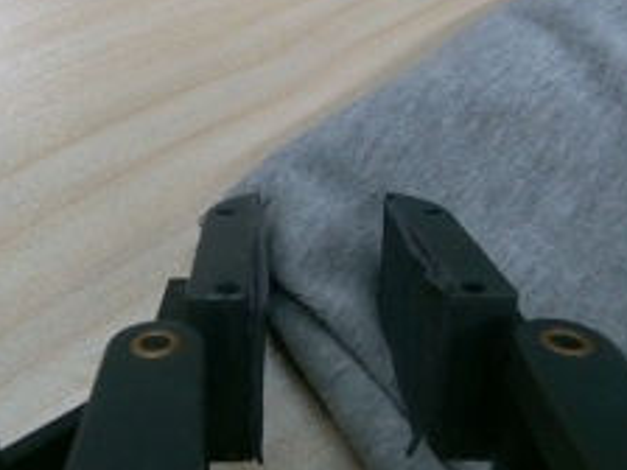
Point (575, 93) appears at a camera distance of 133 mm.
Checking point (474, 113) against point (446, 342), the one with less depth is point (446, 342).
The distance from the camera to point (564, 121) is 127 mm.
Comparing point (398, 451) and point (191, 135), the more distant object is point (191, 135).
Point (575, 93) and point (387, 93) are 43 mm apart.
